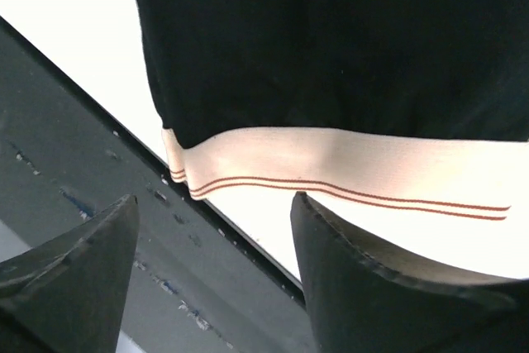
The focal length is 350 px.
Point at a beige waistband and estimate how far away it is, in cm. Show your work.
Location: (442, 177)
Edges: (168, 156), (515, 182)
Size in pixels = √((515 − 168)² + (182 − 156)²) = 348 px
True size ≈ 16.0 cm
Depth = focal length × true size ÷ size in pixels = 350 × 16.0 ÷ 348 = 16.1 cm
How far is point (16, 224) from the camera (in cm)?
26.0
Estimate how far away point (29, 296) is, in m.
0.061
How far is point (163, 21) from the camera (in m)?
0.166
